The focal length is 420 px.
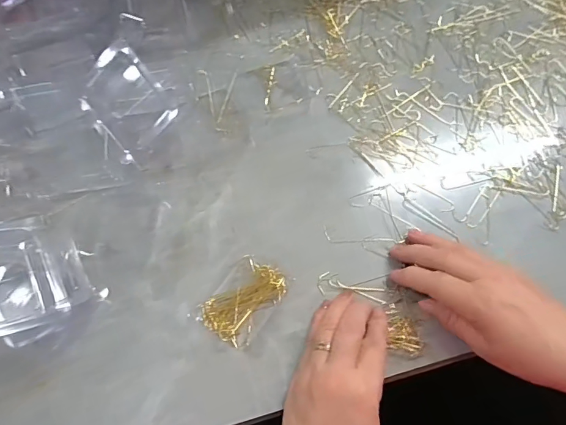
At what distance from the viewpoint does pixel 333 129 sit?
16.67 inches

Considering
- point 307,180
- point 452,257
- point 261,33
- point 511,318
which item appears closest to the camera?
point 511,318

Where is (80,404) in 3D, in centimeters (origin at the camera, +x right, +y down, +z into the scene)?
(-16.0, 15.2, 32.9)

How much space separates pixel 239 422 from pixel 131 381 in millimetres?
94

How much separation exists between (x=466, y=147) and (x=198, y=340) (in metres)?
0.313

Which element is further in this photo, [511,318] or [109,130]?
[109,130]

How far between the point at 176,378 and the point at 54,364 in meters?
0.099

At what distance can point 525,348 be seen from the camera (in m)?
0.279

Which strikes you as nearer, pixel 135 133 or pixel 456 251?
pixel 456 251

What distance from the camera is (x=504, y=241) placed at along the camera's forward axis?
1.210 feet

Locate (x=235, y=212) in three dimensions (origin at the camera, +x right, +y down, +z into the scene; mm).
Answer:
(-44, 0, 393)

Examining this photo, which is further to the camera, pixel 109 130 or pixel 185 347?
pixel 109 130

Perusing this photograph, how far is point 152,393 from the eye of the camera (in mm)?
330

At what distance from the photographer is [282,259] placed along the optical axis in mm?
371

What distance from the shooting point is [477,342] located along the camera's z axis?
0.306 meters

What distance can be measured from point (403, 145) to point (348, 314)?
0.189 m

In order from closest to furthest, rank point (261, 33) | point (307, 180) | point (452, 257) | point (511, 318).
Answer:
point (511, 318), point (452, 257), point (307, 180), point (261, 33)

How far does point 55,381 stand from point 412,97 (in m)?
0.420

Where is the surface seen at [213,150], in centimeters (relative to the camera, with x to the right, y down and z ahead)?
(-6.8, -6.1, 41.6)

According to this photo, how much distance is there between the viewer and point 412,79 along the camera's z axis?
44.9cm

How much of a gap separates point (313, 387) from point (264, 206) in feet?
0.563

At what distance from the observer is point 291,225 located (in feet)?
1.262

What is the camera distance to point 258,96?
0.442 m
